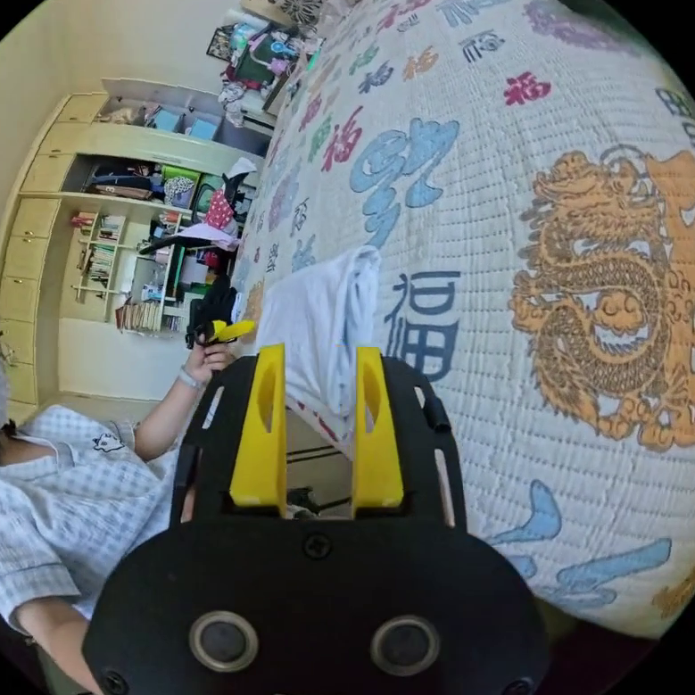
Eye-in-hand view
Question: In this picture, how far from the camera is the point at (421, 212)?
Answer: I'd say 7.9 inches.

Question: hey which is further back, the point at (484, 433) or the point at (423, 323)
Answer: The point at (423, 323) is further away.

Question: Give an estimate of the distance between the point at (519, 433) and the point at (421, 212).
Answer: My estimate is 7.3 inches.

